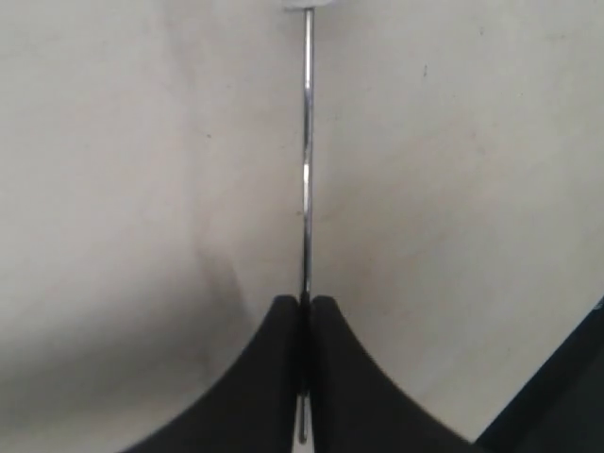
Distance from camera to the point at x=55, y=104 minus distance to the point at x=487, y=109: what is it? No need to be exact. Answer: -9 centimetres
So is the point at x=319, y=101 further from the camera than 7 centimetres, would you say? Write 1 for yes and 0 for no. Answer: 1
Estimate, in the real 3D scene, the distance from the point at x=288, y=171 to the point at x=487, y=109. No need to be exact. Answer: 10 centimetres
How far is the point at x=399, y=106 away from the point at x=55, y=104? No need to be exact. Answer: 11 centimetres
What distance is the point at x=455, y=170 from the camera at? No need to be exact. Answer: 19 centimetres
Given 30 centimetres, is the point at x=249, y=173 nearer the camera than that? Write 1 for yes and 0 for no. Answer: 1
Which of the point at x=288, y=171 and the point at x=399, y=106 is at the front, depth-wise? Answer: the point at x=288, y=171
